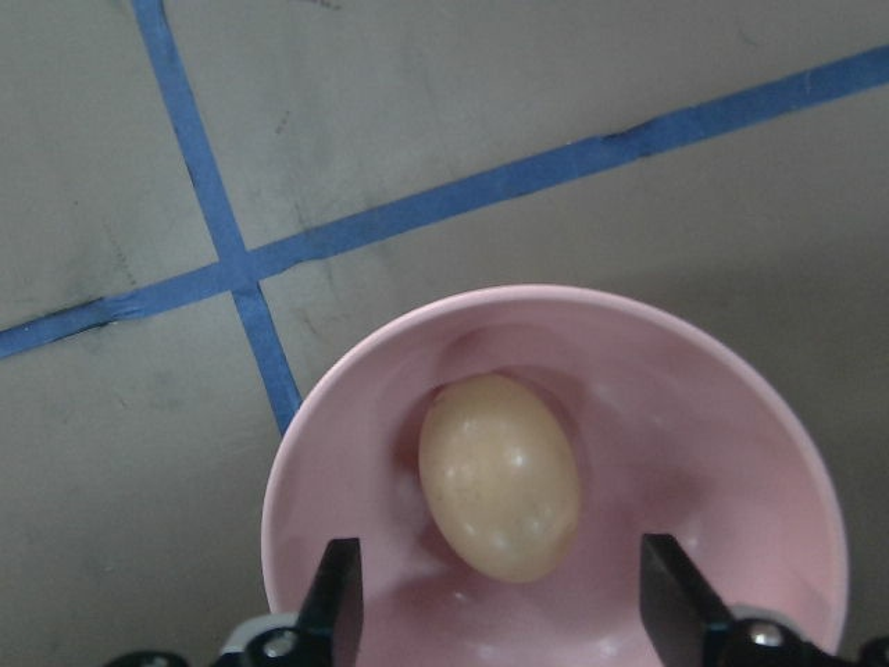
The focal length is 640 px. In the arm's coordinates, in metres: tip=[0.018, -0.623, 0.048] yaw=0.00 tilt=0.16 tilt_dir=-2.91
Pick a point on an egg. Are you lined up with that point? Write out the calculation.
Egg: pixel (497, 466)
Where the gripper would land: (501, 546)
Error right in the picture ≈ -0.001 m
Error up in the picture ≈ 0.021 m
Picture right, in the arm's axes = (cos(yaw), sin(yaw)) = (cos(0.00), sin(0.00)) = (1.000, 0.000)
Picture up, in the arm's axes = (-sin(yaw), cos(yaw)) = (0.000, 1.000)
Move = error right × picture right + error up × picture up = -0.001 × (1.000, 0.000) + 0.021 × (0.000, 1.000) = (-0.001, 0.021) m
New position = tip + move = (0.018, -0.623) + (-0.001, 0.021) = (0.017, -0.602) m
Length of the move = √((-0.001)² + 0.021²) = 0.021 m
Lined up (within 0.02 m)? 0.021 ≥ 0.02, so no
